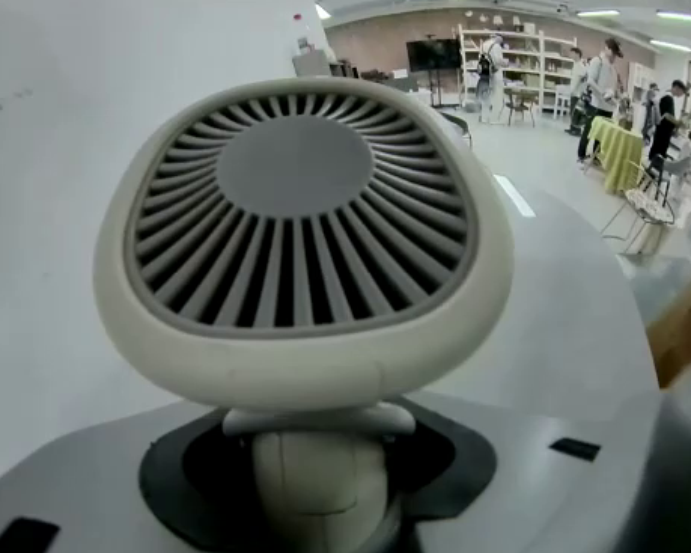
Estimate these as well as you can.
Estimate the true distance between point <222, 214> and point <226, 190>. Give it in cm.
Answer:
0.9
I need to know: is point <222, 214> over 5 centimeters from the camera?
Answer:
yes
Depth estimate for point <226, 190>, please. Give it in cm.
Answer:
6.6
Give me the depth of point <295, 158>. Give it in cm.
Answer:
7.2
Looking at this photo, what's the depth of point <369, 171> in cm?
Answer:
7.3
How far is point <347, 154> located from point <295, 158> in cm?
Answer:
1.8
